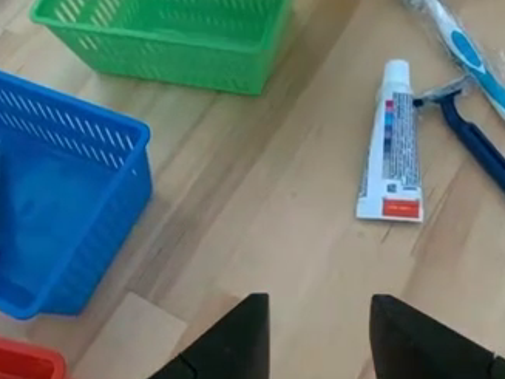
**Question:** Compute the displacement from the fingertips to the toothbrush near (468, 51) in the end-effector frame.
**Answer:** 11.2 centimeters right, 5.6 centimeters up and 24.5 centimeters forward.

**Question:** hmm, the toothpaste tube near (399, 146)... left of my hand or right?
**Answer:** Right, that's it.

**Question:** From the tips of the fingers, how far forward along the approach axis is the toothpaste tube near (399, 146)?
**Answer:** Roughly 19.2 centimeters ahead of the tips.

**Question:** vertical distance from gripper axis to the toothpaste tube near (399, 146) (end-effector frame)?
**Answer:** 0.4 centimeters up in the wrist view.

